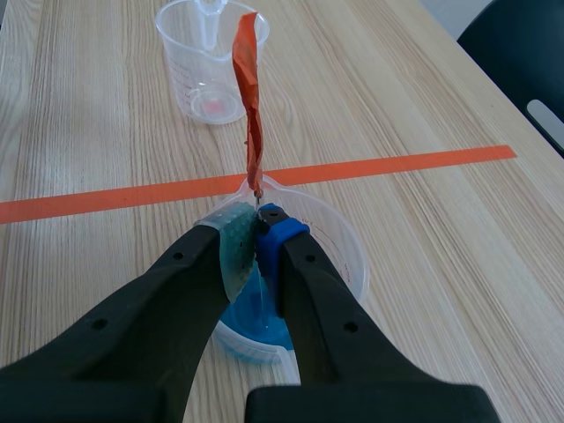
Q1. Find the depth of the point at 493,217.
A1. 33.9cm

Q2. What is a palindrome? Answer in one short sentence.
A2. A palindrome is a word or phrase that reads the same forwards and backwards.

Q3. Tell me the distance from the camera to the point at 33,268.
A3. 24.3cm

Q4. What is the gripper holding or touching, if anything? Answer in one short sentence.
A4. It seems to be holding a thin object with a crumpled orange strip at its top end.

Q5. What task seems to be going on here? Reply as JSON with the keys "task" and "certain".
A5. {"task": "using a thin tool with an orange top in a clear cup, possibly to stir blue contents", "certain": false}

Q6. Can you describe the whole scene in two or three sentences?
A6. A black gripper with teal and blue fingertips reaches over a clear plastic cup with something blue in it, on a light wood-grain table. Another clear cup stands further back, and a strip of orange tape runs across the table. Part of a dark object, possibly a chair, shows at the upper right.

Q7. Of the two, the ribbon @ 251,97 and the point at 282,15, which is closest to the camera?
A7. the ribbon @ 251,97

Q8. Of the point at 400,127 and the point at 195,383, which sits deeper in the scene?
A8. the point at 400,127

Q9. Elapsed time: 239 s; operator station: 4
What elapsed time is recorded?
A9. 239 s

